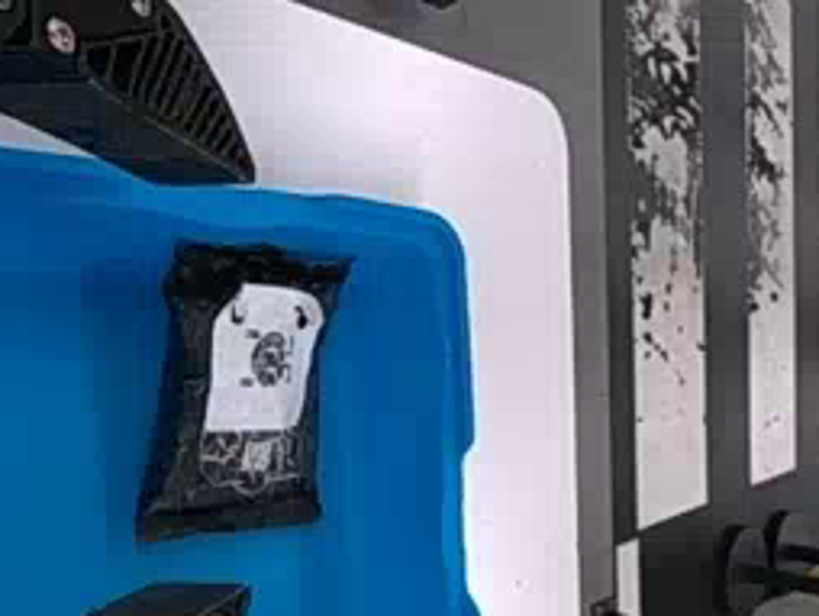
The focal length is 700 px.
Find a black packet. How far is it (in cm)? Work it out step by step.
Position in the image: (253, 298)
Endpoints: (162, 388), (319, 406)
Apparent span = √((319 - 162)² + (406 - 388)²) = 158 px
Real span ≈ 7.1 cm
Distance from the camera = focal length × real span / apparent span = 700 × 7.1 / 158 = 31.5 cm
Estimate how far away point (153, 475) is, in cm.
30.6
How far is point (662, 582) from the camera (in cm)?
208.6
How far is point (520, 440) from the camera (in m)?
0.495
